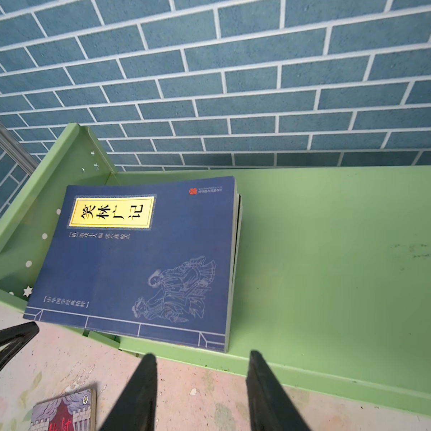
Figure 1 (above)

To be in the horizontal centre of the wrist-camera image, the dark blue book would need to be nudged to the right.
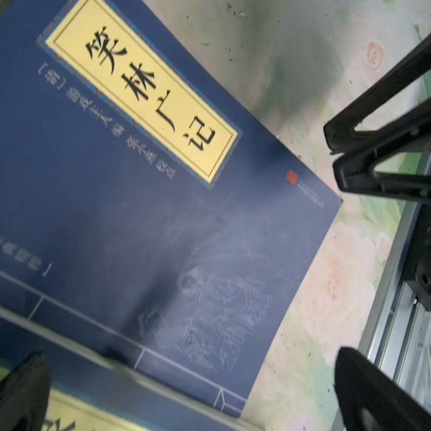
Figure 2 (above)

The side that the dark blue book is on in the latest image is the left.
